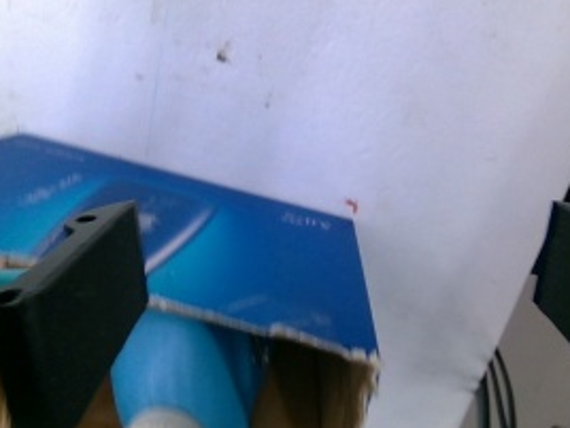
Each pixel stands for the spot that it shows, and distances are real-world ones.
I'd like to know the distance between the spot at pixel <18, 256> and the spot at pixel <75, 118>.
7.0 inches
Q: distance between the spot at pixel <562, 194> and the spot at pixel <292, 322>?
9.8 inches
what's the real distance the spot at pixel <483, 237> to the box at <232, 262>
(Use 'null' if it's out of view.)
8.2 inches
